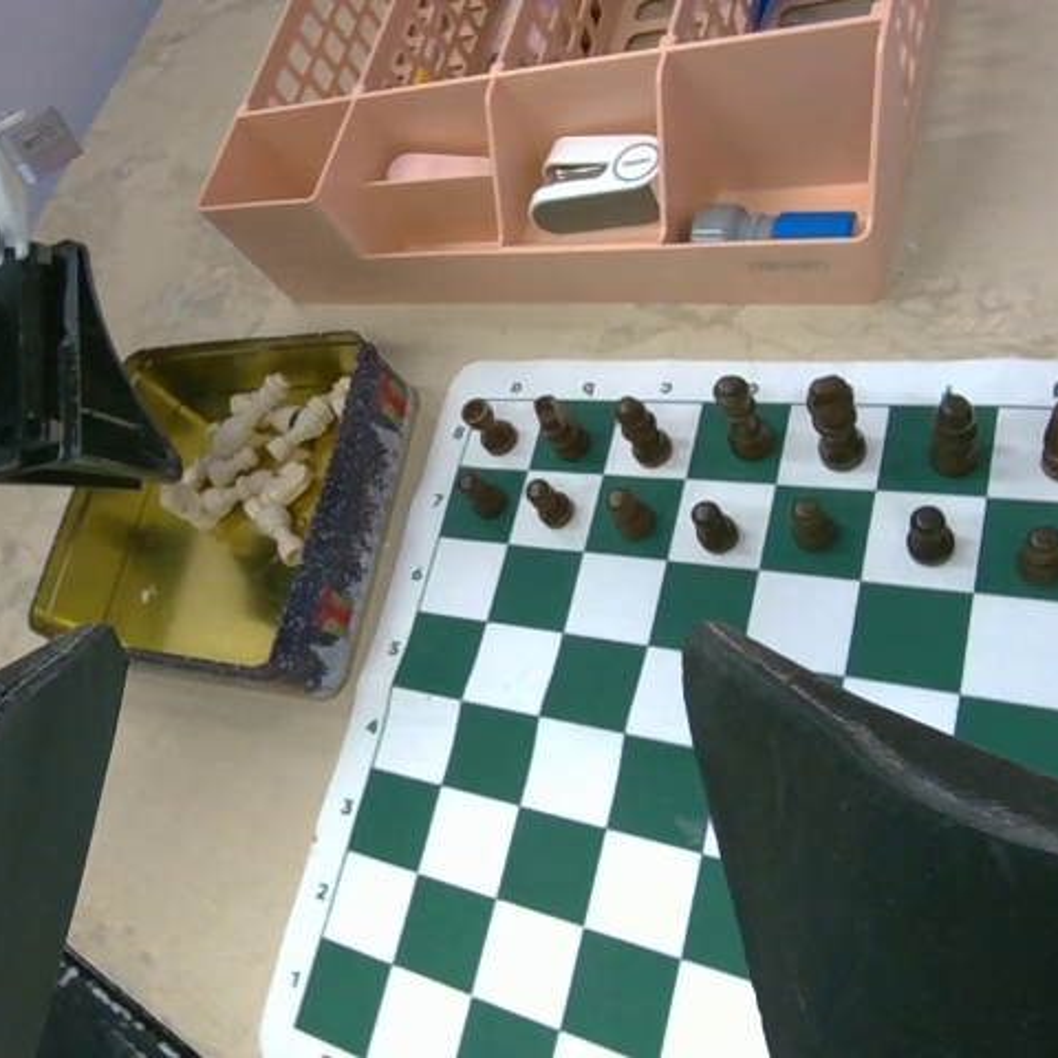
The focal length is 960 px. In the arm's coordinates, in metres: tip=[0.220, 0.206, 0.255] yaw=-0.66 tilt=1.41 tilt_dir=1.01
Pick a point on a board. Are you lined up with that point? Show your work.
Board: at (512, 920)
Spot straight below the gripper: (750, 865)
Offset right in the picture ≈ -0.092 m
Offset up in the picture ≈ -0.012 m
Picture right, in the arm's axes = (cos(yaw), sin(yaw)) = (cos(-0.66), sin(-0.66)) = (0.790, -0.613)
Picture up, in the arm's axes = (-sin(yaw), cos(yaw)) = (0.613, 0.790)
Move = offset right * picture right + offset up * picture up = -0.092 * (0.790, -0.613) + (-0.012) * (0.613, 0.790) = (-0.080, 0.047) m
Goal = tip + move = (0.220, 0.206) + (-0.080, 0.047) = (0.140, 0.253) m
Length of the move = sqrt((-0.080)^2 + 0.047^2) = 0.093 m
Lined up (within 0.02 m)? 0.093 >= 0.02, so no
